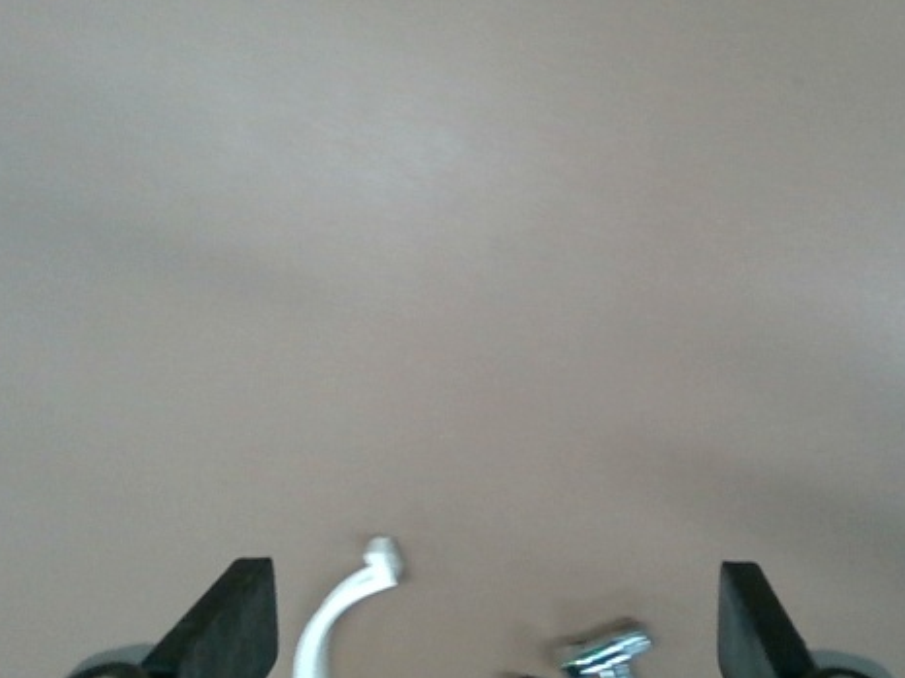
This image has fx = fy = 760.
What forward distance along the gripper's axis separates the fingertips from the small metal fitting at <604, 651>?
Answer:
around 0.314 m
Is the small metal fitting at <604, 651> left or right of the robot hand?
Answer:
right
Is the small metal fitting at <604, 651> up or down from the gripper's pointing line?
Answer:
down
